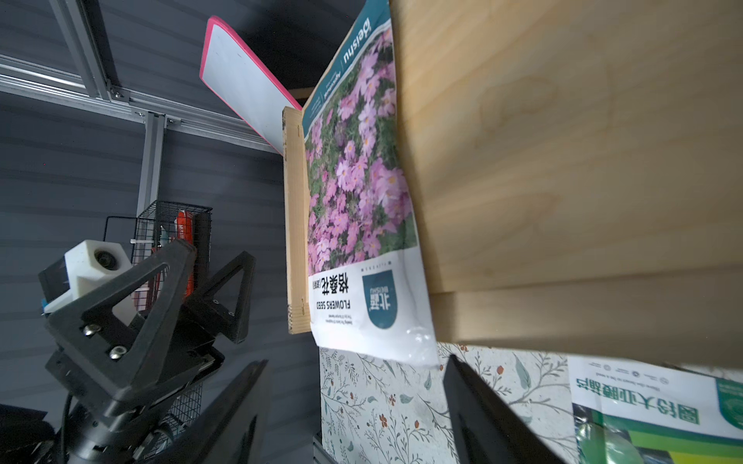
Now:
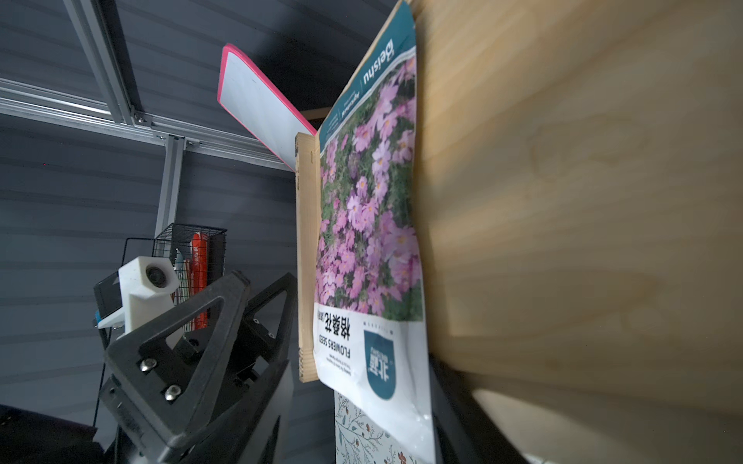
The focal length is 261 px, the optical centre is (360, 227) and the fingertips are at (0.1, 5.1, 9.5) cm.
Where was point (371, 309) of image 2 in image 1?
[367, 255]
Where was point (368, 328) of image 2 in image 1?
[366, 272]
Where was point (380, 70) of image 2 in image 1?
[359, 47]
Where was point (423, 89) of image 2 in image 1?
[400, 61]
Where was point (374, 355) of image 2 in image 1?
[373, 294]
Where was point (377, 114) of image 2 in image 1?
[360, 81]
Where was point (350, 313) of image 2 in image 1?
[347, 267]
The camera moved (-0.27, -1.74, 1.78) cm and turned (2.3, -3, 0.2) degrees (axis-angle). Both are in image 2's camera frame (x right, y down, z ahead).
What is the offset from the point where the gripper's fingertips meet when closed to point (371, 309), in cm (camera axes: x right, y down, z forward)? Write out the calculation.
Match in image 1: (367, 255)
Lens distortion: small
Corrected for the turn = (367, 255) rotated by (-2.3, 3, -0.2) degrees = (381, 266)
Disparity in y = 266 − 309 = -43 px
Pixels from centre = 266 − 227 = 39 px
Depth = (focal length × move down − pixels from centre × move ahead) ÷ disparity = (261 × (-1.74) − 39 × 1.78) ÷ (-43) = (-454.14 − 69.42) ÷ (-43) = -523.56 ÷ (-43) = 12.2 cm
Right of the camera ≈ 0.5 cm
Down from the camera ≈ 3.6 cm
Offset = (right, down, depth) − fingertips = (0.5, 3.6, 12.2) − (0.1, 5.1, 9.5) = (0.4, -1.5, 2.7) cm
Between the fingers? no
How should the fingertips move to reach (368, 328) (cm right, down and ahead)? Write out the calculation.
Match in image 1: (366, 272)
Lens distortion: small
Corrected for the turn = (366, 272) rotated by (-2.3, 3, -0.2) degrees = (380, 283)
Disparity in y = 283 − 328 = -45 px
Pixels from centre = 283 − 227 = 56 px
Depth = (focal length × move down − pixels from centre × move ahead) ÷ disparity = (261 × (-1.74) − 56 × 1.78) ÷ (-45) = (-454.14 − 99.68) ÷ (-45) = -553.82 ÷ (-45) = 12.3 cm
Right of the camera ≈ 0.4 cm
Down from the camera ≈ 4.4 cm
Offset = (right, down, depth) − fingertips = (0.4, 4.4, 12.3) − (0.1, 5.1, 9.5) = (0.3, -0.7, 2.8) cm
Between the fingers? no
